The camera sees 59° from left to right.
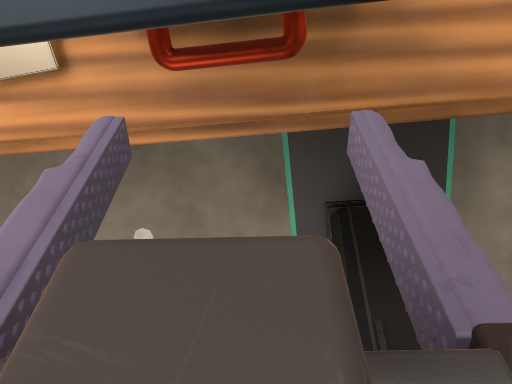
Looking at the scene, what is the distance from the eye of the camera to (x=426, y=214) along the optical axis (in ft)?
0.351

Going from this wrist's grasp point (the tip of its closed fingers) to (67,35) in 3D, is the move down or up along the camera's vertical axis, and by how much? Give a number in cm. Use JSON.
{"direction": "up", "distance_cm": 4.0}

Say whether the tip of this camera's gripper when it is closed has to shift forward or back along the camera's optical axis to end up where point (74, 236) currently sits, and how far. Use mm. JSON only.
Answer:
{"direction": "back", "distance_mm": 51}

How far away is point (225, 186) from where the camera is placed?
4.640 ft

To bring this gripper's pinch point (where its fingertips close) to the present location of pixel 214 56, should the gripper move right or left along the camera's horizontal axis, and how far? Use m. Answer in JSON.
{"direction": "left", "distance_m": 0.030}

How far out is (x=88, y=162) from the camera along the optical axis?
5.26 inches

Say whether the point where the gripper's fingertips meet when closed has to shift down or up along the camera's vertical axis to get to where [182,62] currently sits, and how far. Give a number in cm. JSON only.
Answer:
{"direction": "up", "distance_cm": 9.3}

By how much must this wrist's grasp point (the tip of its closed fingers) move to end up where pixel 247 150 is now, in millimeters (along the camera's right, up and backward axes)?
(-19, 104, -1192)

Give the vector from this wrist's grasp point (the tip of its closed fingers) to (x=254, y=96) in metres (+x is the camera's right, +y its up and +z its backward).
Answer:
(0.005, 0.086, -0.341)

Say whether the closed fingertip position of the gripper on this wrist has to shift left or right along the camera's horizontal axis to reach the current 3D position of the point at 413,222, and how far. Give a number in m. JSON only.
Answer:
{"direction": "right", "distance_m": 0.043}

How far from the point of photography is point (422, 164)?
5.03 inches

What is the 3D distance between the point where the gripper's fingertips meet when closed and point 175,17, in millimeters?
50

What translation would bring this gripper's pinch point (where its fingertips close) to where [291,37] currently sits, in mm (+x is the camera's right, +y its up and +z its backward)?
(36, 109, -213)

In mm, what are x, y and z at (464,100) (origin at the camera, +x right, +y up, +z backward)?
(227, 100, -491)

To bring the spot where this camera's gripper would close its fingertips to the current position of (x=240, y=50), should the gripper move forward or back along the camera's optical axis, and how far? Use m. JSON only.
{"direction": "forward", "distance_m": 0.223}

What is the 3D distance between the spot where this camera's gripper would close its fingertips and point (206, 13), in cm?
4.7

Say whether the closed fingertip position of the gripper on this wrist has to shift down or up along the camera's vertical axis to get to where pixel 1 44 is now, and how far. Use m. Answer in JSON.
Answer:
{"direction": "up", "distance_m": 0.038}

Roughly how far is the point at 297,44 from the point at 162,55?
0.118 metres
